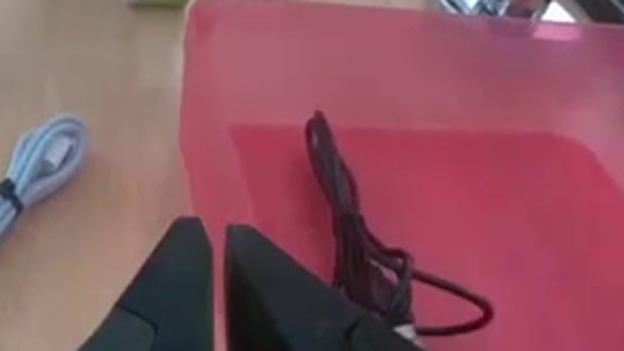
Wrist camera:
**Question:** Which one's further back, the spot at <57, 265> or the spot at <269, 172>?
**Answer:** the spot at <269, 172>

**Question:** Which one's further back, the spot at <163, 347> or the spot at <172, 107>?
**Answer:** the spot at <172, 107>

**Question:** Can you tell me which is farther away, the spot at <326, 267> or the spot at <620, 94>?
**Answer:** the spot at <620, 94>

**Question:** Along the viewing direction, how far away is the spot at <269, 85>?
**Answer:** 341 millimeters

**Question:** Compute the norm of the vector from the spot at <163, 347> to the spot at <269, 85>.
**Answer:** 282 millimeters

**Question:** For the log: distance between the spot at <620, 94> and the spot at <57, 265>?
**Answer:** 309 millimeters

